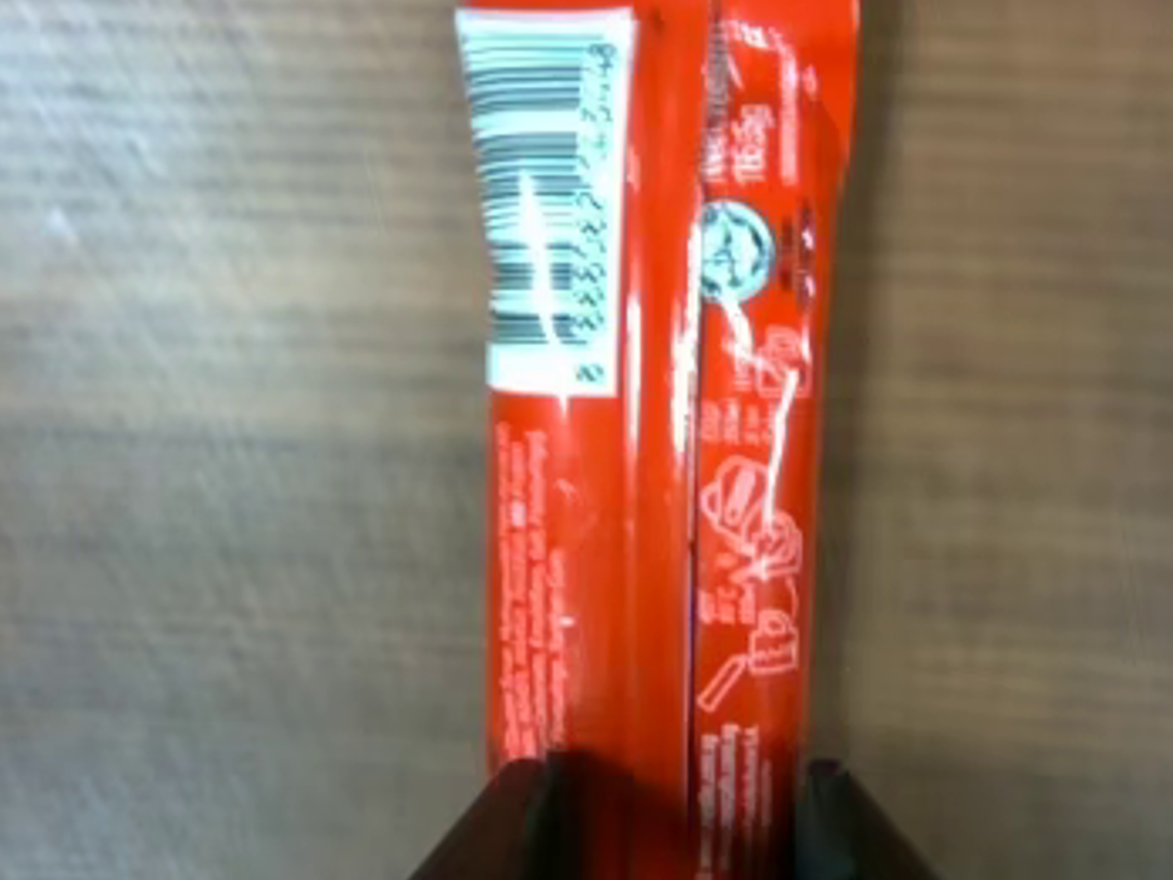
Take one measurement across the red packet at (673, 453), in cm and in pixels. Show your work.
True size ~ 2.6 cm
Edges: (493, 453), (814, 453)
Size in the image = 814 - 493 = 321 px
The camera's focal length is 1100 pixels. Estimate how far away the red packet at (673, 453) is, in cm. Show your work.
Distance = focal length * true size / size in the image = 1100 * 2.6 / 321 = 8.9 cm
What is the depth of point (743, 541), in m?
0.088
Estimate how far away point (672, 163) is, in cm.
8.5
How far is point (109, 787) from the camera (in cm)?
10.9
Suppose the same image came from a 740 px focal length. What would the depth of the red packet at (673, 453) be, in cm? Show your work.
Distance = focal length * true size / size in the image = 740 * 2.6 / 321 = 6.0 cm
